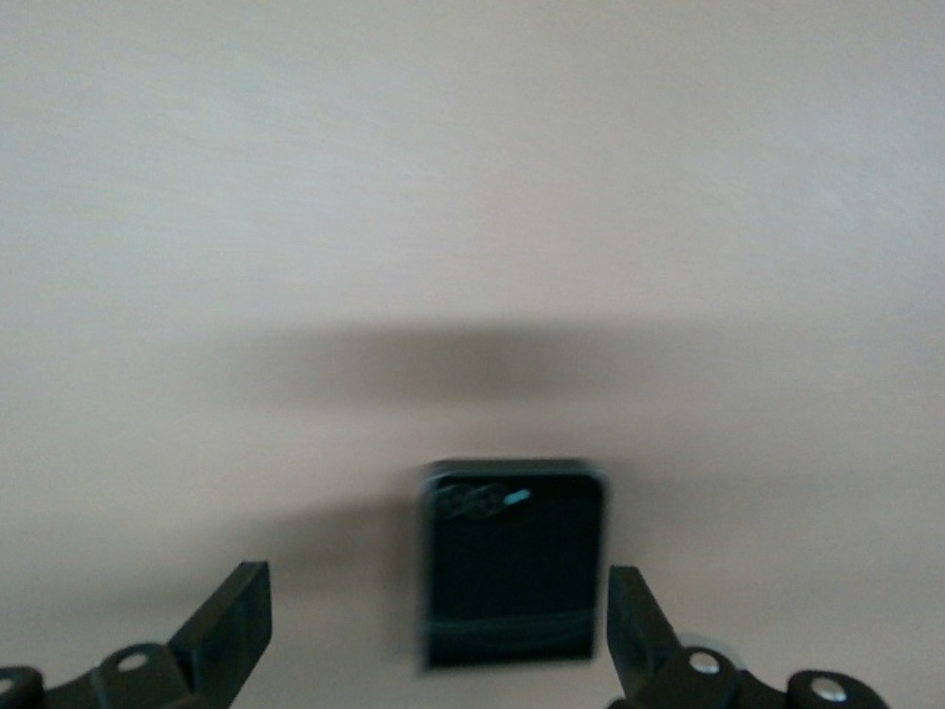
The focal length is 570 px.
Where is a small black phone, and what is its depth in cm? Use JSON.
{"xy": [513, 528], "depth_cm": 21.1}
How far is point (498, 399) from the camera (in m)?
0.222
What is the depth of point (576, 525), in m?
0.215
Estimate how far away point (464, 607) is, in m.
0.213
